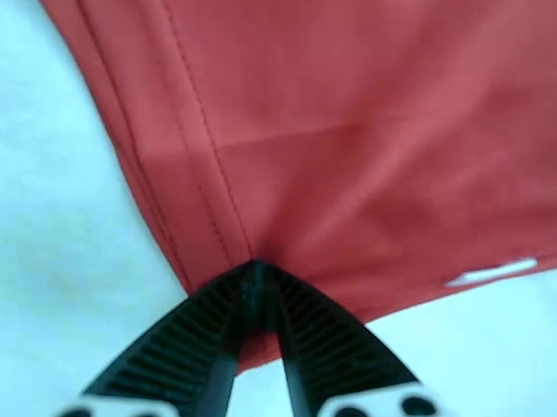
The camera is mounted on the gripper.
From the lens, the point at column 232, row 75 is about 11 centimeters away.
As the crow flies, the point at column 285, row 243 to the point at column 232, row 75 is 5 centimeters.
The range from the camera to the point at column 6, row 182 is 12 centimeters.
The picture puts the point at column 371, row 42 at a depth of 11 centimeters.
